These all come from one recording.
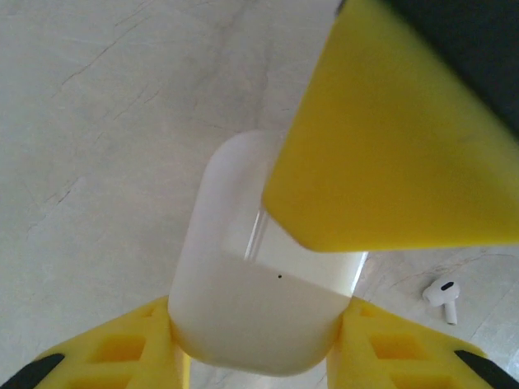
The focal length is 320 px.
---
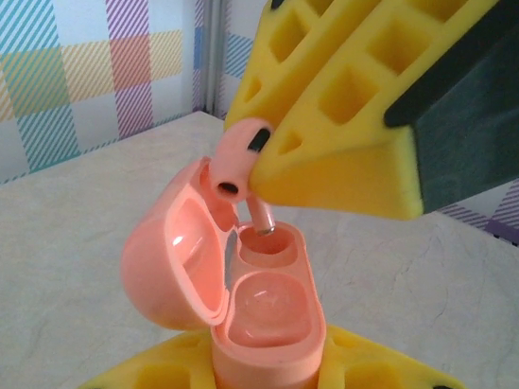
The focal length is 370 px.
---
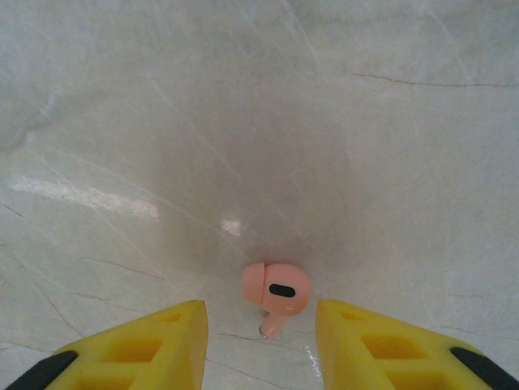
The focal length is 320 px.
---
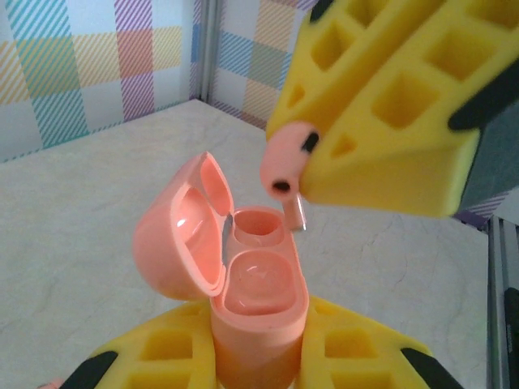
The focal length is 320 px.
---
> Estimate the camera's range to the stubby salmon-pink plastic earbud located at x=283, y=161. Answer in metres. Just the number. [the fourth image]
0.08
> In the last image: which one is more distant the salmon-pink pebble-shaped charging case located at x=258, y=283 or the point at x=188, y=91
point at x=188, y=91
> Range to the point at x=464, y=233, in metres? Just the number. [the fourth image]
0.57
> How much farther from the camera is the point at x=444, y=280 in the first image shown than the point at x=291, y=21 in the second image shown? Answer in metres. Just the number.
0.13
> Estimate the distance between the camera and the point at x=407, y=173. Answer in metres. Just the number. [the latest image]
0.07
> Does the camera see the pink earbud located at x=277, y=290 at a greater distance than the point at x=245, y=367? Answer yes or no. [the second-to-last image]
No.
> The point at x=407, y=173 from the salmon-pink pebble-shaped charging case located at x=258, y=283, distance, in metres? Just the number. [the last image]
0.04
